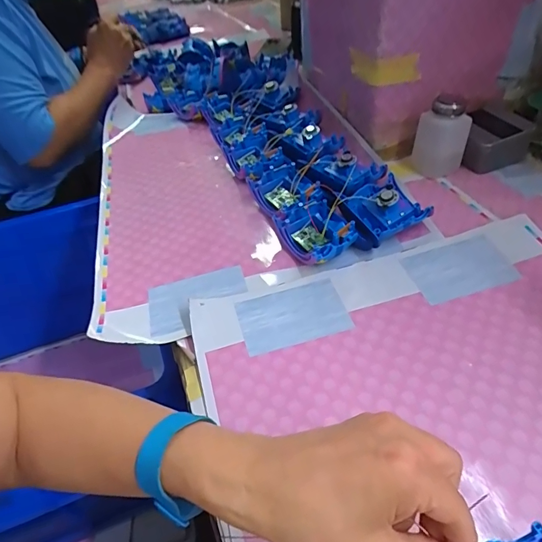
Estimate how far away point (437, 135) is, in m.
0.536
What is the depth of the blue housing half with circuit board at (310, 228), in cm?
48.4
